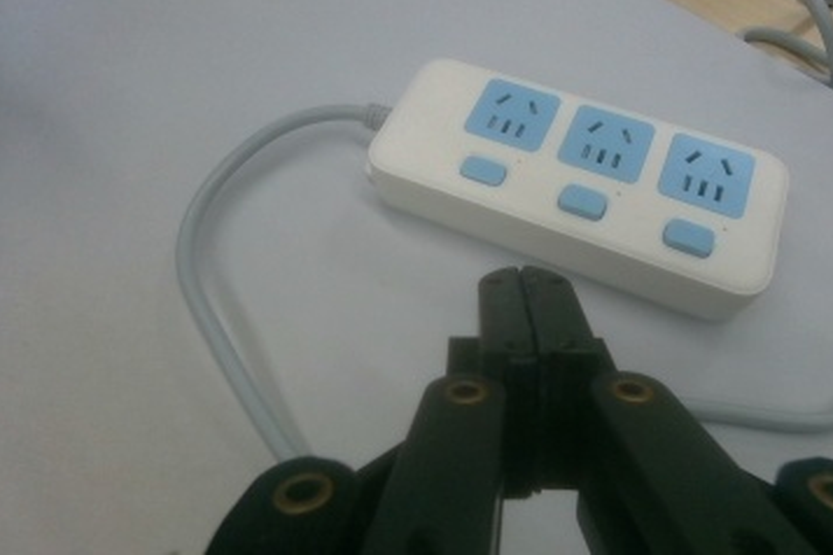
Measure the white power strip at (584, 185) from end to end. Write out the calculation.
Actual size: about 16.4 cm
Edges: (389, 120), (776, 249)
Size in pixels = sqrt((776 - 389)^2 + (249 - 120)^2) = 408 px
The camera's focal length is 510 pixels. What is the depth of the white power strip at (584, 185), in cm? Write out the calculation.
Distance = focal length * actual size / size in pixels = 510 * 16.4 / 408 = 20.5 cm
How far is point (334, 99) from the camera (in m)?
0.266
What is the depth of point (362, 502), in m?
0.059
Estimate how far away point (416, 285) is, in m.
0.217
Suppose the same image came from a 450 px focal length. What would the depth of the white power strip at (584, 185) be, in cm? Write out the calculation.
Distance = focal length * actual size / size in pixels = 450 * 16.4 / 408 = 18.1 cm
